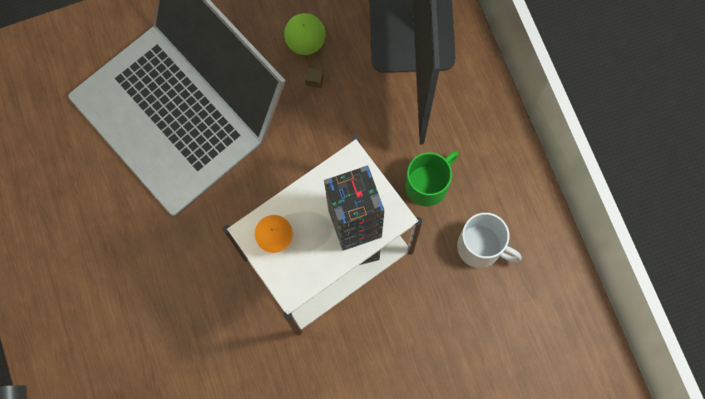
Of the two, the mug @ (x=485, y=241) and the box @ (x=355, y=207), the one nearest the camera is the box.
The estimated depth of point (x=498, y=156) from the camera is 6.0ft.
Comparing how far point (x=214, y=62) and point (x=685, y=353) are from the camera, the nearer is point (x=214, y=62).
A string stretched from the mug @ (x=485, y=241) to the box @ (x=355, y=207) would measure 1.7ft.
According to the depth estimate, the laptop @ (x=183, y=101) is 6.1ft from the camera.
